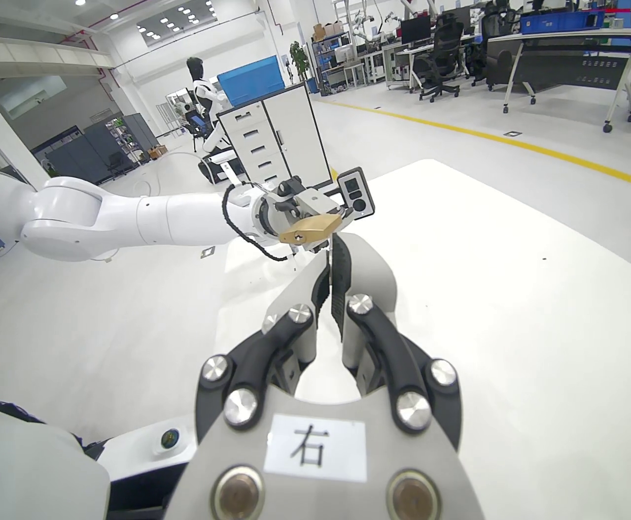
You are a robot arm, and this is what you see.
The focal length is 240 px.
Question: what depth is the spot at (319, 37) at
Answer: The depth of the spot at (319, 37) is 5.156 m.

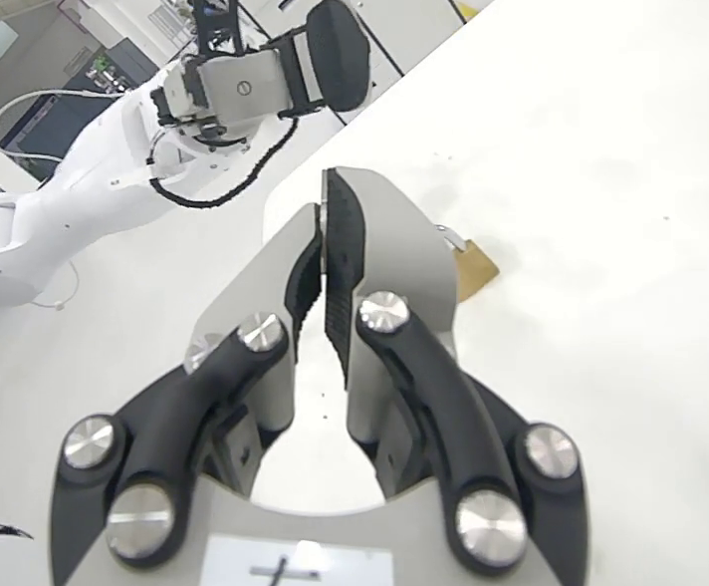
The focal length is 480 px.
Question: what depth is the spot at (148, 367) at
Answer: The depth of the spot at (148, 367) is 2.340 m.

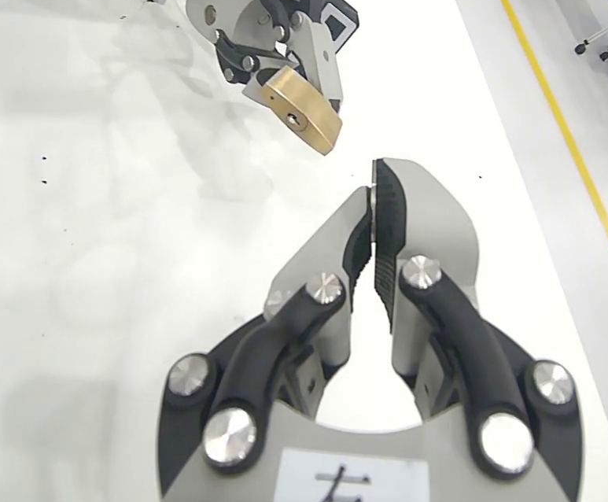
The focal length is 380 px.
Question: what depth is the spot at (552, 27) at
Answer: The depth of the spot at (552, 27) is 1.903 m.

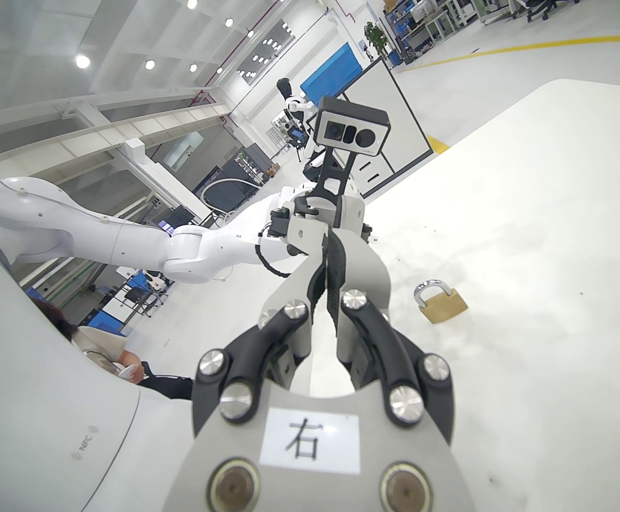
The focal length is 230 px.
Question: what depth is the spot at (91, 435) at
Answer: The depth of the spot at (91, 435) is 0.250 m.

